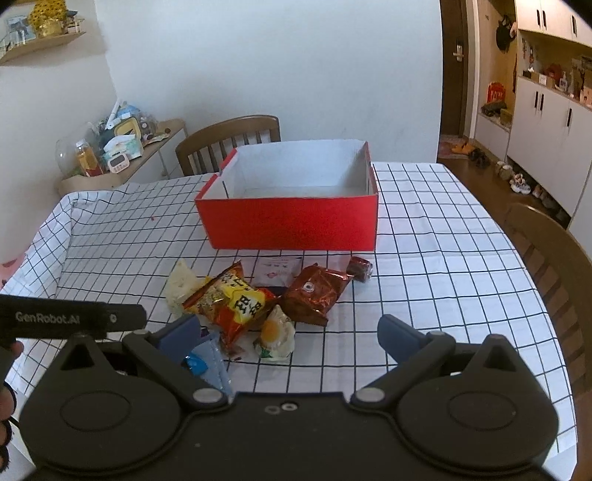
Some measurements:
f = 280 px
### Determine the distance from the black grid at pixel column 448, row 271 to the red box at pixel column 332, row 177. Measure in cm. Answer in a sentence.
Between the black grid at pixel column 448, row 271 and the red box at pixel column 332, row 177, the distance is 31.3 centimeters.

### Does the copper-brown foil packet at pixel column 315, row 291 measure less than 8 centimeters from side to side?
Yes.

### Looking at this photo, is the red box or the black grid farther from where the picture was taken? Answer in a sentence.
Ranking the red box and the black grid by depth, the farther comes out as the red box.

